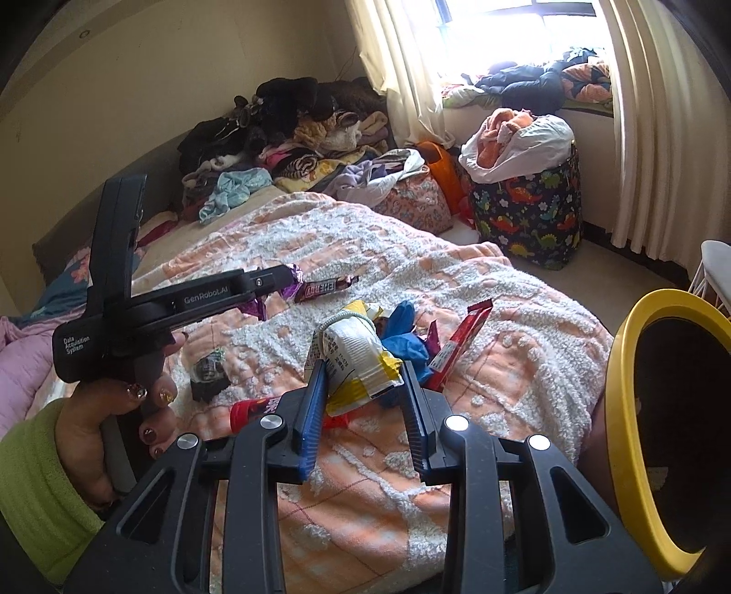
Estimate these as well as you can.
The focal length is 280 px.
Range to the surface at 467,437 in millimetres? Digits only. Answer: 69
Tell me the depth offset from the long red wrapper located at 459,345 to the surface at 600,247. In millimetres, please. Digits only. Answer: 762
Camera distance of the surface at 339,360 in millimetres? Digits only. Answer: 109
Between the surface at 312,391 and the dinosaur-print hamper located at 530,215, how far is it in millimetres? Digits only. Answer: 1080
